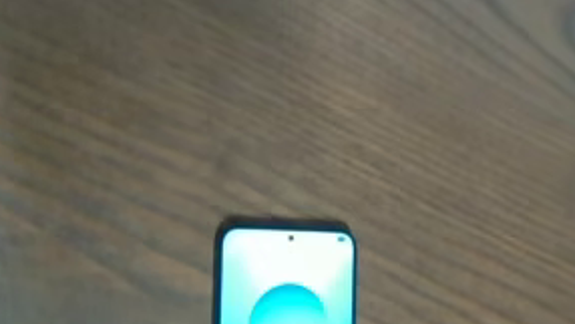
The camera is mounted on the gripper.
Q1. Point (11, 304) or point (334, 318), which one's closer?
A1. point (11, 304)

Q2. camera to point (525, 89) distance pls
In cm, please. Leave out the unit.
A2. 41.8

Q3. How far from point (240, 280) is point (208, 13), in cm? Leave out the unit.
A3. 13.2

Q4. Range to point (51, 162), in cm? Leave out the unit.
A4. 28.7

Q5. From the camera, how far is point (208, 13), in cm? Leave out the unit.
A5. 32.9

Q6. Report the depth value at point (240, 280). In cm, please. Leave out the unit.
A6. 31.0

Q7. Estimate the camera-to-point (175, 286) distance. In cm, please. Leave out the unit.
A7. 30.3

